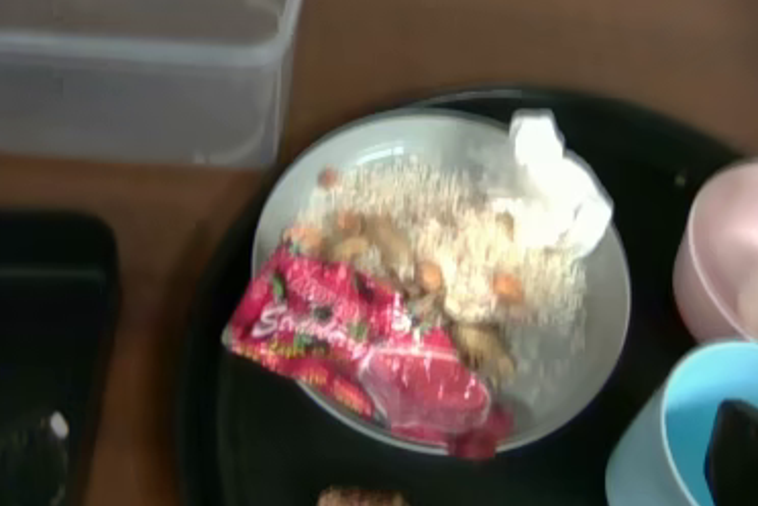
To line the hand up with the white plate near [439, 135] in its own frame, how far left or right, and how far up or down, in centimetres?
Aligning the claw with the white plate near [439, 135] in gripper coordinates takes 2.7 cm to the right and 6.0 cm down.
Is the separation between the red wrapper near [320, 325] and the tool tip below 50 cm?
yes
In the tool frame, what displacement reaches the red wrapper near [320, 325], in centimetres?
The fingertips will meet the red wrapper near [320, 325] after a gripper-frame move of 3.1 cm to the left, 10.2 cm down and 16.5 cm forward.
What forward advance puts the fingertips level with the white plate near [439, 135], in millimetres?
Along the gripper's pointing direction, the white plate near [439, 135] lies ahead of the fingertips by 289 mm.
